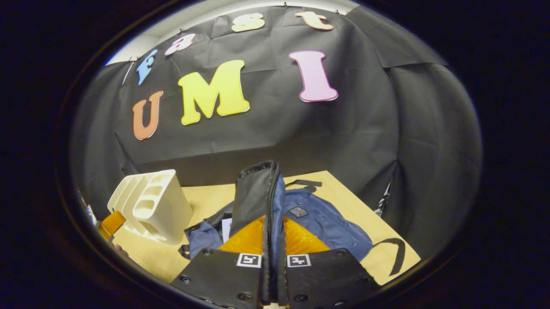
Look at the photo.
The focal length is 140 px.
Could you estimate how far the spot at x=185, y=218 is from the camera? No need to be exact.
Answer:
roughly 37 cm
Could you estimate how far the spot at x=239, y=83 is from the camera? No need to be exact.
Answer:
roughly 49 cm
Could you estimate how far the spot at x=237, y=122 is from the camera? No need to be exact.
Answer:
roughly 55 cm
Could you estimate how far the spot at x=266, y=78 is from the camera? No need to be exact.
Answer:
roughly 47 cm
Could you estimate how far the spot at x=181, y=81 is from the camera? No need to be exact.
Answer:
roughly 48 cm
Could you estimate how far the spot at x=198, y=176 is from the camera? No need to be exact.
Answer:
roughly 65 cm
